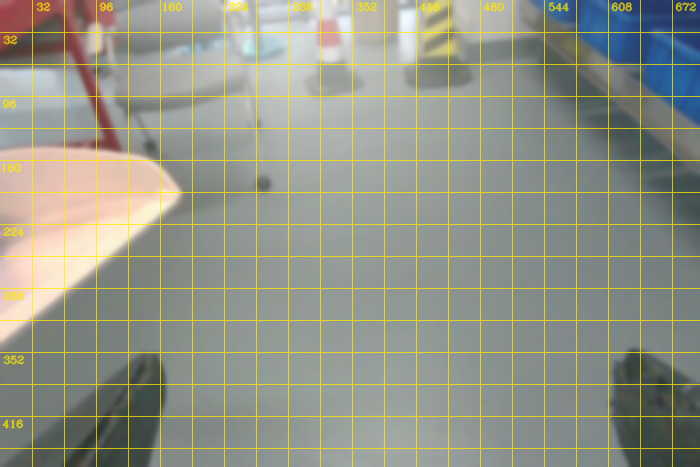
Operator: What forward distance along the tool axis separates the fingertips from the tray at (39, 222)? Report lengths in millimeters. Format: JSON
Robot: {"value_mm": 257}
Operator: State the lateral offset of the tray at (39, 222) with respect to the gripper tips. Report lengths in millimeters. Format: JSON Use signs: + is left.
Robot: {"left_mm": 222}
